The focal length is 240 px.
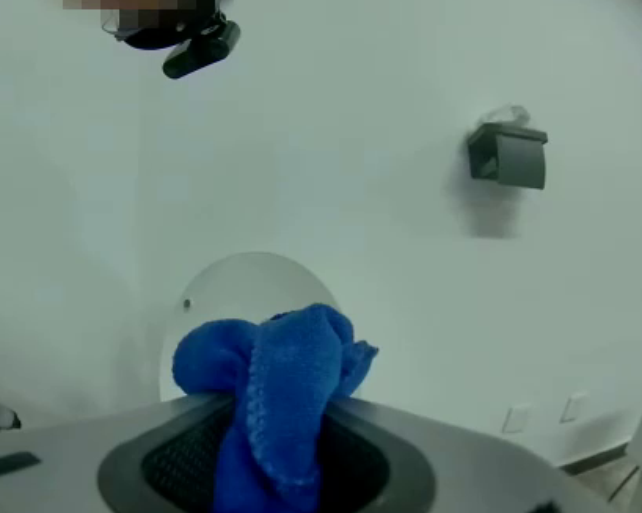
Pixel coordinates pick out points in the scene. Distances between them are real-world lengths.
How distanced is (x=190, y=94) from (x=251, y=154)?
1.175 feet

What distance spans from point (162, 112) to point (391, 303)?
0.98 m

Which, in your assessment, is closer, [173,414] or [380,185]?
[173,414]

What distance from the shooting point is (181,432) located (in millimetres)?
52

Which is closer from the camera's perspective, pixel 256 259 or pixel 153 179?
pixel 256 259

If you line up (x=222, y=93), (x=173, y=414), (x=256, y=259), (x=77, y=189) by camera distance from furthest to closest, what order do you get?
(x=222, y=93) → (x=77, y=189) → (x=256, y=259) → (x=173, y=414)

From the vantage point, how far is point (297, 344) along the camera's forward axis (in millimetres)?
89

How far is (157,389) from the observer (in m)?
0.70

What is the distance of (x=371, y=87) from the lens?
1.921 ft

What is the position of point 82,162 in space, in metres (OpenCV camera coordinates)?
(-0.689, -0.308, 0.465)

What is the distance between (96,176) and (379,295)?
2.995 ft

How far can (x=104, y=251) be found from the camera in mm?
558

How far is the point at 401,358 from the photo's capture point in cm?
59.0

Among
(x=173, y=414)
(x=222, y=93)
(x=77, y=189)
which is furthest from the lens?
(x=222, y=93)

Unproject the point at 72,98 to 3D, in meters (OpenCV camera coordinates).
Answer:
(-0.696, -0.508, 0.395)

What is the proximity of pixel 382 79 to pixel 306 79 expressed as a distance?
20.7 cm

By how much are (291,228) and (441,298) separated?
0.42 meters

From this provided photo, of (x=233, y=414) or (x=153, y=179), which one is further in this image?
(x=153, y=179)

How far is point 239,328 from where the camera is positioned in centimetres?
9.5

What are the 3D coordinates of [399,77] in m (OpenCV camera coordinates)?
(0.231, -0.482, 0.574)

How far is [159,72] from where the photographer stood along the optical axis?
66.8cm

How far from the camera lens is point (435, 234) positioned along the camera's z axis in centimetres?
57.8

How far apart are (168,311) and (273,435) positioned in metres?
0.80
